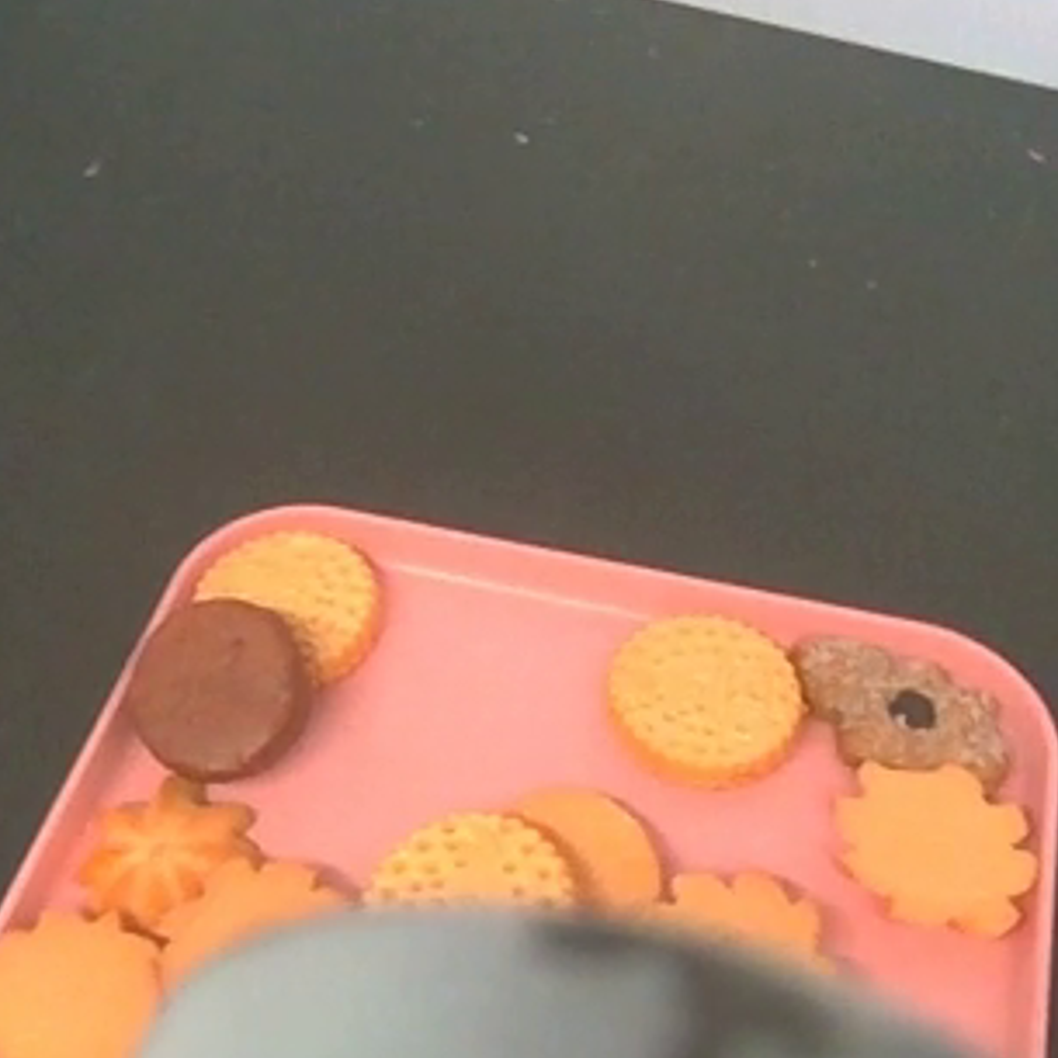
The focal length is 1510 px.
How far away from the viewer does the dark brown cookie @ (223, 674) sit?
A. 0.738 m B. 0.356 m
B
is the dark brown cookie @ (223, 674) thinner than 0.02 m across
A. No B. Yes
A
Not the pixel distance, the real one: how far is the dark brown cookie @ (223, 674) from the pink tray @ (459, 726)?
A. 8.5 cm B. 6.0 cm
B
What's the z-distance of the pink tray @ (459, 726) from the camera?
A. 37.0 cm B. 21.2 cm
A
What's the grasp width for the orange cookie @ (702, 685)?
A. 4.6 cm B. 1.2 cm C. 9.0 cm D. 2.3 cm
A
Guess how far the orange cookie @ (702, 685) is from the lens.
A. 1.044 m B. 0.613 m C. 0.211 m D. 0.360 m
D
